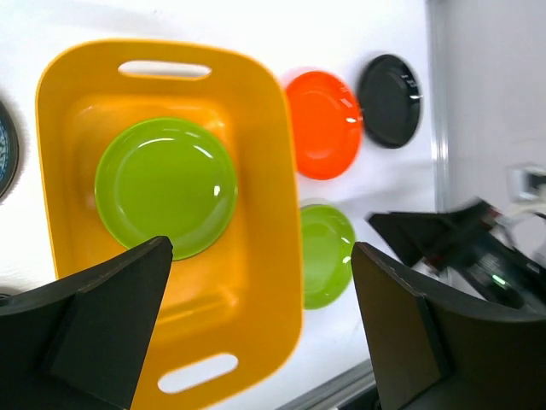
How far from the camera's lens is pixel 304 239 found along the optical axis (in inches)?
18.85

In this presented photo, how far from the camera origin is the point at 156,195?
35.0cm

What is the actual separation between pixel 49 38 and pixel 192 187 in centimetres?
19.4

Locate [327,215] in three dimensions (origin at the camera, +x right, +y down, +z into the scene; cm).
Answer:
(7.9, 1.1, 49.2)

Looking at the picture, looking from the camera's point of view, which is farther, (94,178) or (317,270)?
(317,270)

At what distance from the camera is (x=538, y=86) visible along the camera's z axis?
559 millimetres

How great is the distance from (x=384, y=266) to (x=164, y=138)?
0.969 ft

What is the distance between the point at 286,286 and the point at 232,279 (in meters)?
0.086

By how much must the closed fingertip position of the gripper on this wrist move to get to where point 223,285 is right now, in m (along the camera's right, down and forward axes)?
(-0.057, 0.081, 0.275)

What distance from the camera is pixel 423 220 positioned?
35.7 cm

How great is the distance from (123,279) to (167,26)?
1.167 ft

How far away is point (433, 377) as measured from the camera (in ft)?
0.240

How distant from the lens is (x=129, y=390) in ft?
0.362

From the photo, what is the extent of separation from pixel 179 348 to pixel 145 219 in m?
0.150

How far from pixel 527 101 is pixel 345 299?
0.466 meters

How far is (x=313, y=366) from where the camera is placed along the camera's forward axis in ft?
1.684

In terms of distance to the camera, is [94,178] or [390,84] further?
[390,84]

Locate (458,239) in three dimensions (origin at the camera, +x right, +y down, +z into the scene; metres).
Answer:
(0.187, 0.032, 0.336)

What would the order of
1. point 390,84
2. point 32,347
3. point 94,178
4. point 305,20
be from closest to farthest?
point 32,347 → point 94,178 → point 305,20 → point 390,84

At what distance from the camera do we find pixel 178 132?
0.352m

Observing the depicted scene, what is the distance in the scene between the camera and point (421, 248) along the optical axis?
0.358 meters

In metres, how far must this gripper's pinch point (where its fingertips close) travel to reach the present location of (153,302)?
0.049

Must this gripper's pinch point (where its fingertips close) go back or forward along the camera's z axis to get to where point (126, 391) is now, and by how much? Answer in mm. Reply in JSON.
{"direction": "back", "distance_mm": 41}

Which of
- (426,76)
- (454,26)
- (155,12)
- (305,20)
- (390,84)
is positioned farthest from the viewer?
(454,26)

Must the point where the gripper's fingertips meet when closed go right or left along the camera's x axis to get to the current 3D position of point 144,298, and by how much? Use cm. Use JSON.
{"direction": "left", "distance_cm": 4.1}

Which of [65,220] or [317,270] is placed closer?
[65,220]

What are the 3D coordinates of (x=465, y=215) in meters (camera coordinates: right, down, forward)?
(0.192, 0.007, 0.332)
